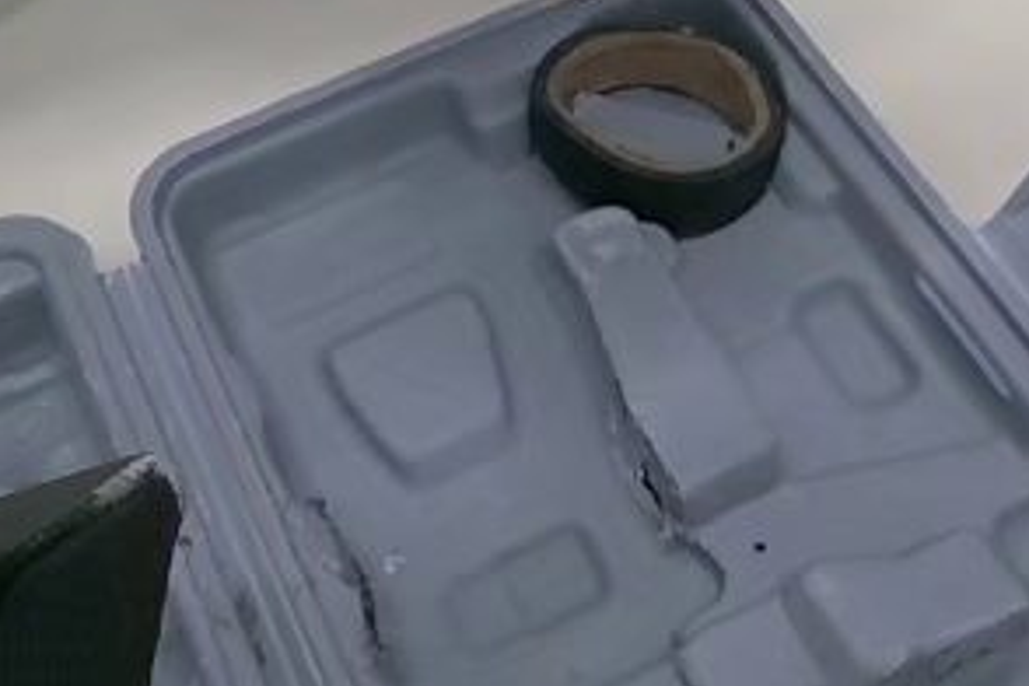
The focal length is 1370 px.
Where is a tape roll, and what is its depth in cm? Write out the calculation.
Location: (680, 197)
Edge pixels: (533, 133), (782, 133)
Apparent span = 782 - 533 = 249 px
Physical span ~ 4.3 cm
Depth = focal length * physical span / apparent span = 1370 * 4.3 / 249 = 23.7 cm
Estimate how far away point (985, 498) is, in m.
0.21
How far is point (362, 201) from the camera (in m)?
0.25
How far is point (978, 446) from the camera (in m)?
0.21
